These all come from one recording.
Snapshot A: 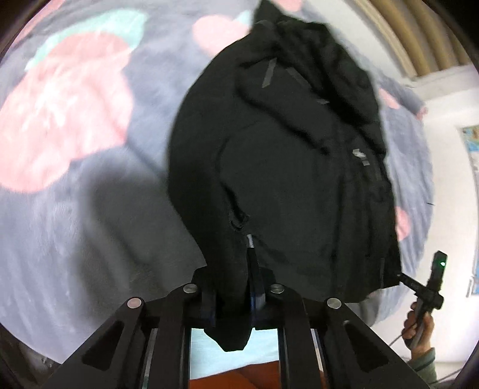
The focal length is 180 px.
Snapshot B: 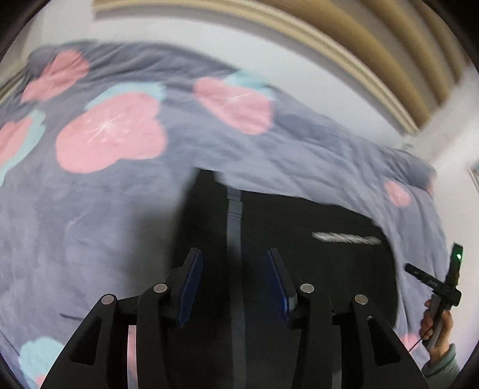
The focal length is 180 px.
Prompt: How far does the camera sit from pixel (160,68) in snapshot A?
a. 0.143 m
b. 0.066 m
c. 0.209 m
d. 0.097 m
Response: a

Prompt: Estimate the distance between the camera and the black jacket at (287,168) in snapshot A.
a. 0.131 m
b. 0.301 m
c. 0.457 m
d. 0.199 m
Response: d

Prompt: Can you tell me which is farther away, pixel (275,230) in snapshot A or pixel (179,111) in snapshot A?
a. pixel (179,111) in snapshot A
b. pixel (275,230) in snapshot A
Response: b

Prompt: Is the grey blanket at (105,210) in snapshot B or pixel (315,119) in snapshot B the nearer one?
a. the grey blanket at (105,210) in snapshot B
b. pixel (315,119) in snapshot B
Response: a

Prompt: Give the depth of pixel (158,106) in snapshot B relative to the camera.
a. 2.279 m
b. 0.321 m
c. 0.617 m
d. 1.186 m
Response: b

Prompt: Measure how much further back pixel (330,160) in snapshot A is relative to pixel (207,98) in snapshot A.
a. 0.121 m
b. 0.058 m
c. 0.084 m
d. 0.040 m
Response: c

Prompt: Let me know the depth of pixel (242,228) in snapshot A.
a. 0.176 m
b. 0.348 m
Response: a

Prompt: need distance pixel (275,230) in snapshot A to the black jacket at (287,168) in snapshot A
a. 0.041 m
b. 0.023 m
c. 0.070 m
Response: c

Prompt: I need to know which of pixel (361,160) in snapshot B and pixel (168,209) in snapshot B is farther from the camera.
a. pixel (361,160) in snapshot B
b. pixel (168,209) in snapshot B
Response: a

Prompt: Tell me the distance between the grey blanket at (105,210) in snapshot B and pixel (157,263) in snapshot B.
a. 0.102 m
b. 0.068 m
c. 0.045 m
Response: a

